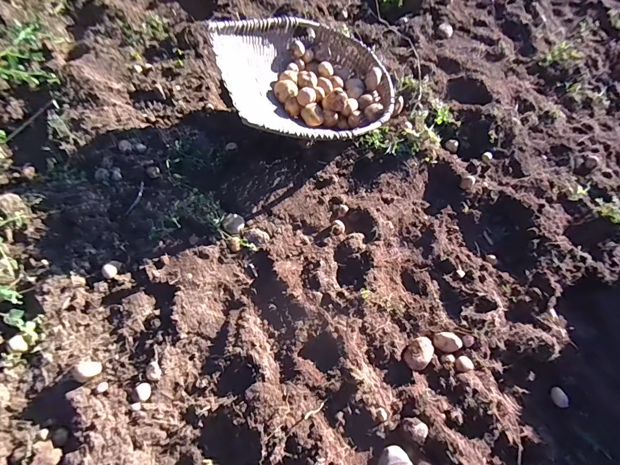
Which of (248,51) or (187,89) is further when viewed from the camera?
(187,89)

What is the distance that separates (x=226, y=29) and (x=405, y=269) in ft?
2.872

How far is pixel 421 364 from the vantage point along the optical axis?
87.4 centimetres

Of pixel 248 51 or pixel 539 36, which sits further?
pixel 539 36

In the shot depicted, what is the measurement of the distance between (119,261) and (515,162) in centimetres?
132.3

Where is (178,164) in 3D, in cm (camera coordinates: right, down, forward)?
(-40.4, -21.0, 107.4)

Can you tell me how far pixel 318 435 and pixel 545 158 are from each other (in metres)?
1.225

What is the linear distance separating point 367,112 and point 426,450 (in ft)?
3.118

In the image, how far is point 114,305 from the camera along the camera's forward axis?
2.908ft

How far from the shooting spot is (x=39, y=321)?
808 mm

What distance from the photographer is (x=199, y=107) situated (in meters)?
1.179

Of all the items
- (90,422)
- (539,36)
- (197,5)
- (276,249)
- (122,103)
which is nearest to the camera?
(90,422)

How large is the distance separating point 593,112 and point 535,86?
0.294 meters

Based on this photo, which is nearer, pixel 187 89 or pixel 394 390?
pixel 394 390

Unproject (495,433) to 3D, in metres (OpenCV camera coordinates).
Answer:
(0.452, 0.488, 0.849)

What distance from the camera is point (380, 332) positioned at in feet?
3.033

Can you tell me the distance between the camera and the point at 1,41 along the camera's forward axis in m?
1.073

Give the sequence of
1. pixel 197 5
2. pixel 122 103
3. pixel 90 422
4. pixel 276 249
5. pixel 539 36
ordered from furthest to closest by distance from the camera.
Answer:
pixel 539 36 → pixel 197 5 → pixel 122 103 → pixel 276 249 → pixel 90 422

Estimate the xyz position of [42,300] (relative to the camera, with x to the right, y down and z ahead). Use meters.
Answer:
(-0.629, 0.159, 0.821)

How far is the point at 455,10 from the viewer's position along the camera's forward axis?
1597mm

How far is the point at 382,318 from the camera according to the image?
0.944 metres

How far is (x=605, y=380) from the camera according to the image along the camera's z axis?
938 mm

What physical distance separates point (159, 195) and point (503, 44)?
157.5 cm
